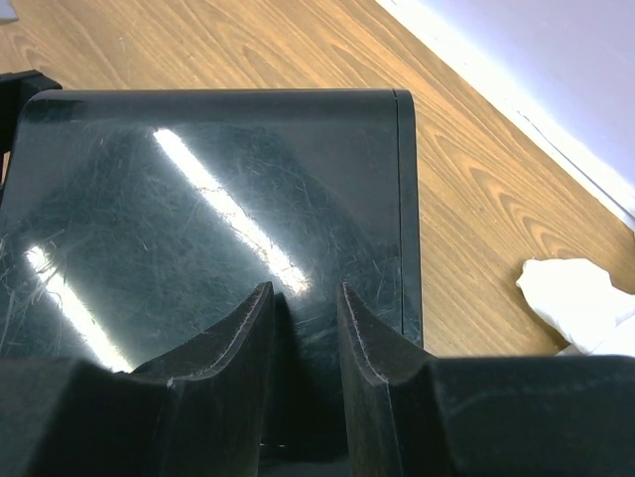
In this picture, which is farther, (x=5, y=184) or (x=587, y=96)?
(x=587, y=96)

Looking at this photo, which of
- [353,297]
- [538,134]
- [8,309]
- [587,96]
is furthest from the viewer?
[538,134]

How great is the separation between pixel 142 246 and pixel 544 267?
1.013 ft

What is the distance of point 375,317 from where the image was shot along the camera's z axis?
0.348 feet

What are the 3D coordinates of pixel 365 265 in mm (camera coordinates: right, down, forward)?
(19, 10, 162)

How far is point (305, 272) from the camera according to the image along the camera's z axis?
16.3 centimetres

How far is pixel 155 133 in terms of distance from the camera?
17.8 centimetres

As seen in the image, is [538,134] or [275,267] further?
[538,134]

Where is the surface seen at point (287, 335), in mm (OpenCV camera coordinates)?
(-13, 38, 157)

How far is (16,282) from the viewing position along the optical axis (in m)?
0.164

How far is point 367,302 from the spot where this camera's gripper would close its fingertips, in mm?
28

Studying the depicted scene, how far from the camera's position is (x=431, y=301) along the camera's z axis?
340 millimetres

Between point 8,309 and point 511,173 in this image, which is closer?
point 8,309

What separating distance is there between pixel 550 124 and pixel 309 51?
25.0cm

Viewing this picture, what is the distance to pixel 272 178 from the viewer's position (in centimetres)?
17.2

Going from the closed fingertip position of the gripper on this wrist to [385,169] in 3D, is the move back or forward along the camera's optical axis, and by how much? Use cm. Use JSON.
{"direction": "forward", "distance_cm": 2.3}

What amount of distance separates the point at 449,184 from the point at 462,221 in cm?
3.7

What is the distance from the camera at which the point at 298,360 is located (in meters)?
0.155

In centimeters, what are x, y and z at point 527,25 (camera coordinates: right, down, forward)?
(17.6, -18.2, 32.7)

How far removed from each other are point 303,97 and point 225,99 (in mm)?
36

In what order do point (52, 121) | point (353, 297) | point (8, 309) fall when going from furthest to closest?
point (52, 121) → point (8, 309) → point (353, 297)

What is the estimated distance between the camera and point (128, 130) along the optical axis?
0.179 metres

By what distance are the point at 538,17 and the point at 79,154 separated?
0.350 meters

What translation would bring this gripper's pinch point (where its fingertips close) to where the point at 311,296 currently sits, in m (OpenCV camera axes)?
(0.002, 0.003, 0.011)

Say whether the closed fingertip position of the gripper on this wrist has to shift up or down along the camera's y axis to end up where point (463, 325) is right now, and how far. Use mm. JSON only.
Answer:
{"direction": "down", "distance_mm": 53}

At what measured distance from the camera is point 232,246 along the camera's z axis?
166 millimetres

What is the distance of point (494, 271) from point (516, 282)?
0.021m
